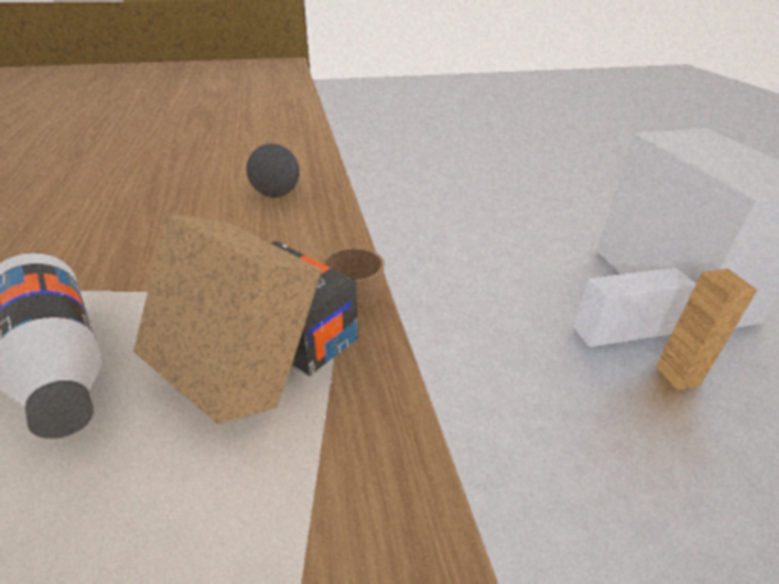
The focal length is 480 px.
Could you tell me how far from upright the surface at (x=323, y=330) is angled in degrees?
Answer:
About 0°
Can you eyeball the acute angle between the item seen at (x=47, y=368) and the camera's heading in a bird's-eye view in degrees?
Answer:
About 36°
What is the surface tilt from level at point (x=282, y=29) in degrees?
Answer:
About 90°
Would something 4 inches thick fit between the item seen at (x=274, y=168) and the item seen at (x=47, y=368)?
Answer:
Yes
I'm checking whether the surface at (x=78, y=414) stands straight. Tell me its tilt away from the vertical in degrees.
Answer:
About 0°
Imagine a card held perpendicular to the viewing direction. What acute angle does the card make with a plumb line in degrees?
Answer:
About 37°
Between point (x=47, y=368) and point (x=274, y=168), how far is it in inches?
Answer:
About 12 inches
